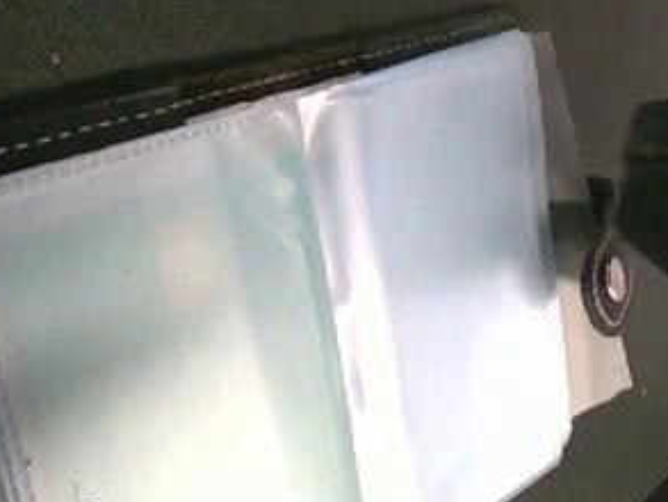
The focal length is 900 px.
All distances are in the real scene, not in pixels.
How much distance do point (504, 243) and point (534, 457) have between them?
2.02 inches

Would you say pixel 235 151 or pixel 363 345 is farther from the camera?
pixel 363 345

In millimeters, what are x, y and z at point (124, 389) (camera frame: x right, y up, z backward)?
(-27, -18, -115)

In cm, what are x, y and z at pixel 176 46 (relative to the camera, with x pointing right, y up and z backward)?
(-2.3, 3.0, -13.2)

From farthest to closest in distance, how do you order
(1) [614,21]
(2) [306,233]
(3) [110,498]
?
(1) [614,21] > (2) [306,233] > (3) [110,498]

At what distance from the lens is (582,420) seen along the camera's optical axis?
24.0cm

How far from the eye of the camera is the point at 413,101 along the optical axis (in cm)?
15.8

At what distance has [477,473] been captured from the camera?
181 millimetres

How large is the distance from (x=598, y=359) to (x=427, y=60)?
99mm

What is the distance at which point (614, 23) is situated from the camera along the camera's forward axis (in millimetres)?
237

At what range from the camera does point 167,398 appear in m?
0.120

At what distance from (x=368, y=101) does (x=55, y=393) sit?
7.1 centimetres

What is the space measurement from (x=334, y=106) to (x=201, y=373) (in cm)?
4.8

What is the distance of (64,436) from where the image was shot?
0.108 meters

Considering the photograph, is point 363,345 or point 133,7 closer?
point 133,7

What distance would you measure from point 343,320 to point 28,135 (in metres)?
0.058

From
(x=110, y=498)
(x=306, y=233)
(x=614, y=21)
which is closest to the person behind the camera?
(x=110, y=498)

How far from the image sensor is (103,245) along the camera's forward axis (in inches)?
4.36

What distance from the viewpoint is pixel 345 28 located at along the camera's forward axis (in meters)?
0.159

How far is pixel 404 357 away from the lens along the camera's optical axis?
0.525ft

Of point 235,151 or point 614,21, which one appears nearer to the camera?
point 235,151

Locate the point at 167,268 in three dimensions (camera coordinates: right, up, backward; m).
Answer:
(-0.022, -0.002, -0.119)

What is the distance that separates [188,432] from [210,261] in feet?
0.078
